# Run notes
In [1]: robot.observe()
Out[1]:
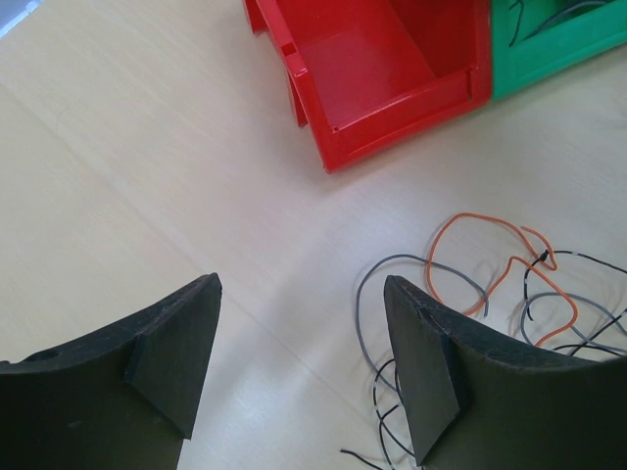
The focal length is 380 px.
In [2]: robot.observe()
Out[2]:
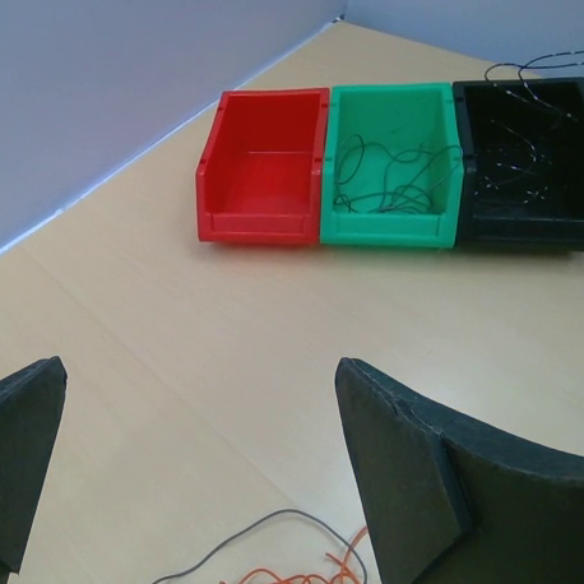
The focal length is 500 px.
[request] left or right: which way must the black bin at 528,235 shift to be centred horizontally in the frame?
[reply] left
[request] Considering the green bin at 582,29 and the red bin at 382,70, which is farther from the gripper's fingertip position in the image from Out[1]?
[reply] green bin
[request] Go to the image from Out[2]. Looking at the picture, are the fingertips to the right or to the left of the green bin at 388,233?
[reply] left
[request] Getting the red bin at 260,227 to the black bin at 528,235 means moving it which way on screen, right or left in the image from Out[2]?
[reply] right
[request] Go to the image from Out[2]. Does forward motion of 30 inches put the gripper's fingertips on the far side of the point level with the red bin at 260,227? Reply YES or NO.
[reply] YES.
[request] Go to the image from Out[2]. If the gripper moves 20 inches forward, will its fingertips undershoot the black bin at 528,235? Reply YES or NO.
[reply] NO.
